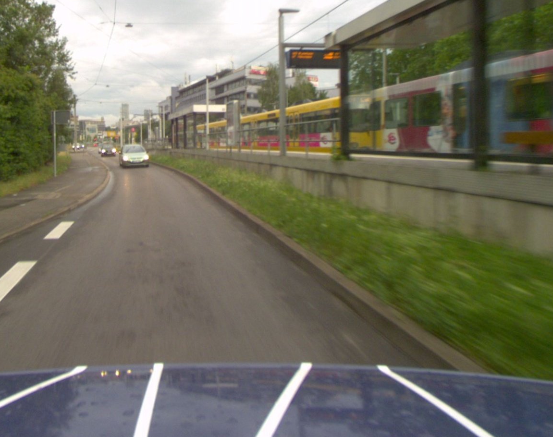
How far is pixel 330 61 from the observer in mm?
12753

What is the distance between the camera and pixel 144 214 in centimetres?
979

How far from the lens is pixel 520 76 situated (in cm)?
548

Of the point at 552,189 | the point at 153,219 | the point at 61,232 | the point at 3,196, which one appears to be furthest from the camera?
the point at 3,196

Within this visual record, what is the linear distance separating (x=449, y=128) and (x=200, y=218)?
9485 millimetres

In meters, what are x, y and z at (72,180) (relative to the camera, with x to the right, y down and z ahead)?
(-8.33, -1.38, 16.51)

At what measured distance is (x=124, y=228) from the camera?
8283 mm

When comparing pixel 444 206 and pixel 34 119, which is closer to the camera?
pixel 444 206

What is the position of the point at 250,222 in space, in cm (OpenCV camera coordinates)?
(-57, 6, 830)

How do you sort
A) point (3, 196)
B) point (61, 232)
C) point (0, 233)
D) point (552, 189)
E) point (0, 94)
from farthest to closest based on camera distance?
point (0, 94) → point (3, 196) → point (61, 232) → point (0, 233) → point (552, 189)

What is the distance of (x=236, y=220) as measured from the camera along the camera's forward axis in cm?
913

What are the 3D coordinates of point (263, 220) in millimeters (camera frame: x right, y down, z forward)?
(-328, 32, 8257)

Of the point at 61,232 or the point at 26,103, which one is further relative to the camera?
the point at 26,103

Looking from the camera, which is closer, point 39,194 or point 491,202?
point 491,202

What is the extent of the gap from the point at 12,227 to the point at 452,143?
13.1 meters

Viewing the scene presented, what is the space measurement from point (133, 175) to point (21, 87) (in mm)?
9705

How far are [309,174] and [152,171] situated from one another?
578 inches

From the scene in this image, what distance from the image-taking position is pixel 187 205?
11.3 metres

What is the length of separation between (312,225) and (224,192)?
16.2 ft

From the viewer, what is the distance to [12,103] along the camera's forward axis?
1193 centimetres

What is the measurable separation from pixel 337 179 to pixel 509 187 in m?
4.11

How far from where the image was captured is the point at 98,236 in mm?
7514

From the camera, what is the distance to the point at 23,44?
63.7 feet
